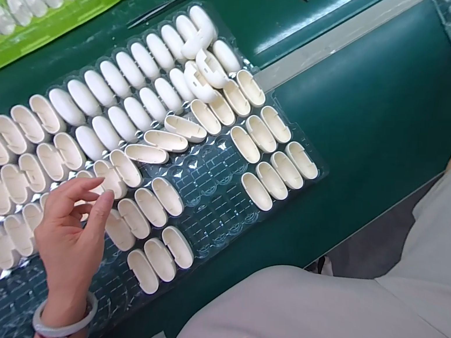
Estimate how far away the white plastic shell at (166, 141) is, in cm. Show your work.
Edges: (143, 134), (188, 147)
True size ~ 7.6 cm
Apparent size = sqrt((188 - 143)**2 + (147 - 134)**2) = 47 px
Focal length ~ 200 px
Distance = focal length * true size / apparent size = 200 * 7.6 / 47 = 32.3 cm
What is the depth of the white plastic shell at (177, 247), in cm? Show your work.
Edges: (166, 227), (190, 266)
True size ~ 7.5 cm
Apparent size = sqrt((190 - 166)**2 + (266 - 227)**2) = 46 px
Distance = focal length * true size / apparent size = 200 * 7.5 / 46 = 32.6 cm
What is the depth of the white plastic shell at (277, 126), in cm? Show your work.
Edges: (264, 106), (287, 142)
True size ~ 7.4 cm
Apparent size = sqrt((287 - 264)**2 + (142 - 106)**2) = 43 px
Distance = focal length * true size / apparent size = 200 * 7.4 / 43 = 34.4 cm
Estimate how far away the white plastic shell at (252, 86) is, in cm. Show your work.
Edges: (239, 71), (262, 106)
True size ~ 7.4 cm
Apparent size = sqrt((262 - 239)**2 + (106 - 71)**2) = 42 px
Distance = focal length * true size / apparent size = 200 * 7.4 / 42 = 35.2 cm
